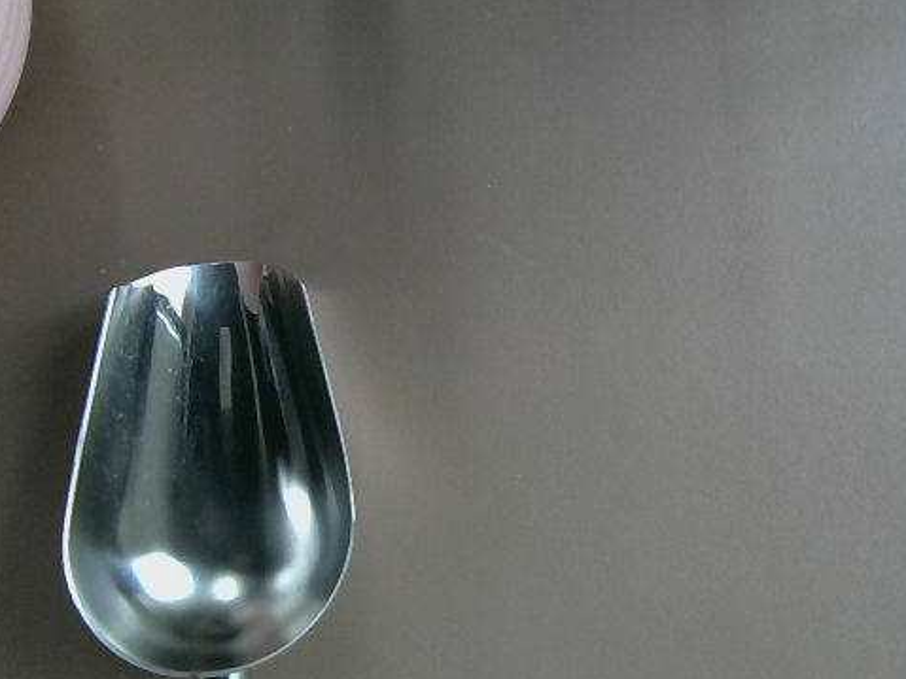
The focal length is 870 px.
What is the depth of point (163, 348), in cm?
32.0
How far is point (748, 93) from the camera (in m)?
0.359
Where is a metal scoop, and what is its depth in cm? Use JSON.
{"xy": [207, 534], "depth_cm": 31.6}
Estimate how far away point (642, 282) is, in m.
0.355
